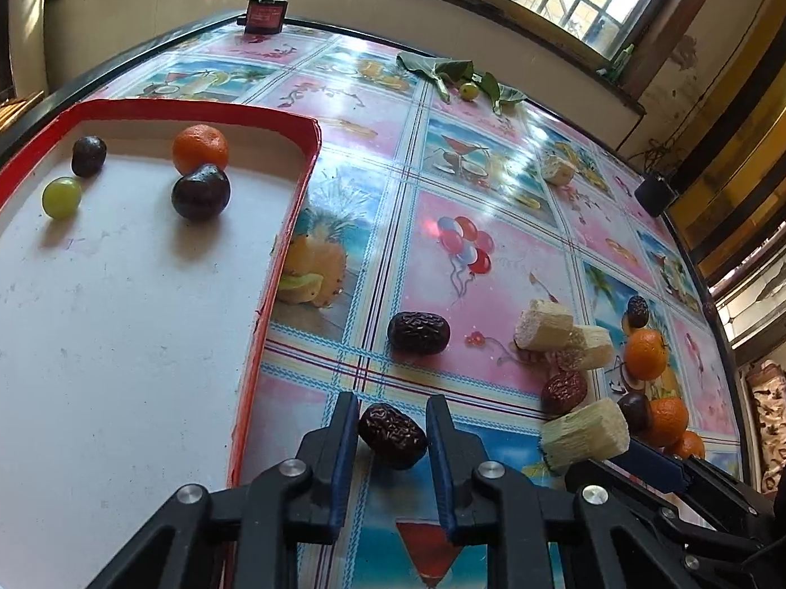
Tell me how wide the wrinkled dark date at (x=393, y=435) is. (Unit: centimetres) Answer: About 1.8 centimetres
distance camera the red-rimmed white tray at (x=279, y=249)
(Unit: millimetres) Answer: About 144 millimetres
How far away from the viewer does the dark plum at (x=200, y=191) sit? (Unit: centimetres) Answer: About 13.2 centimetres
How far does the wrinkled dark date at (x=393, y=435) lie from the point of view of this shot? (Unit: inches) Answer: About 4.4 inches
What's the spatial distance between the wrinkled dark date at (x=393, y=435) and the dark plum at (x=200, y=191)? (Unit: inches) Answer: About 5.2 inches
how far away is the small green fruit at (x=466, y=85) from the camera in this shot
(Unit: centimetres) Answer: About 35.0 centimetres
